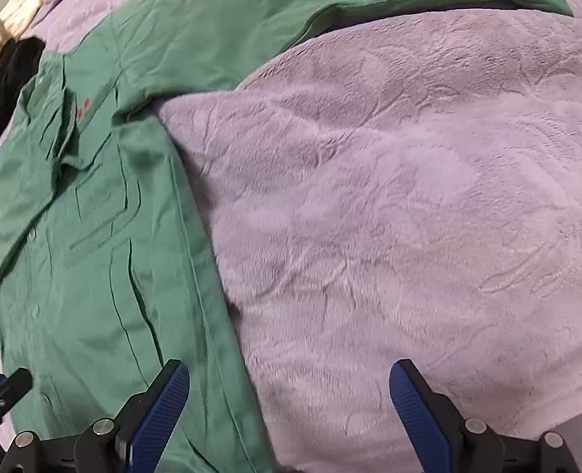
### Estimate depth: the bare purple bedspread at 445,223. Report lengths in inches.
5 inches

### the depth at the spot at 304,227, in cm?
15 centimeters

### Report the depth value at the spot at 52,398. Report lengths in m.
0.23 meters

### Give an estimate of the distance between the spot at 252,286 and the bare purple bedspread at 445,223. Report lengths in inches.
4 inches

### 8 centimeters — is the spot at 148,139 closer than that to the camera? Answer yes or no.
no

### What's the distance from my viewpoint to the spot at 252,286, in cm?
15 centimeters

